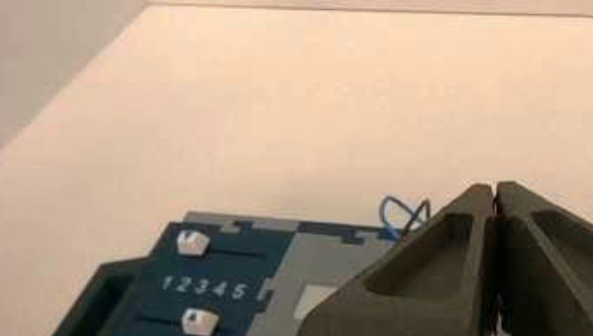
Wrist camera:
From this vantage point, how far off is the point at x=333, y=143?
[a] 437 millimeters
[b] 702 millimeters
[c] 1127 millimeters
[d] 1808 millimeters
b

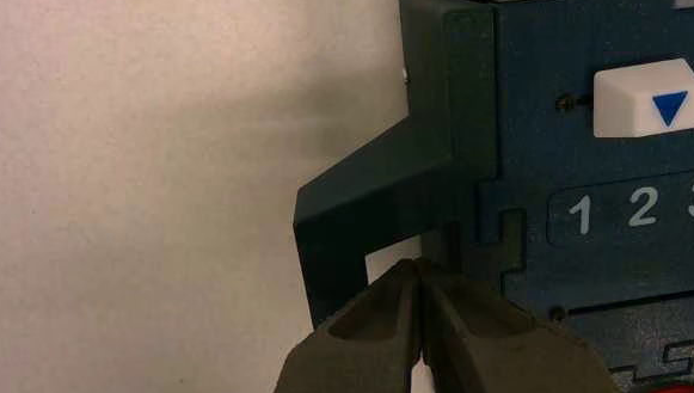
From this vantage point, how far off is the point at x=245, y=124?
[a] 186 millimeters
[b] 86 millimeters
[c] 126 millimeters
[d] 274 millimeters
a

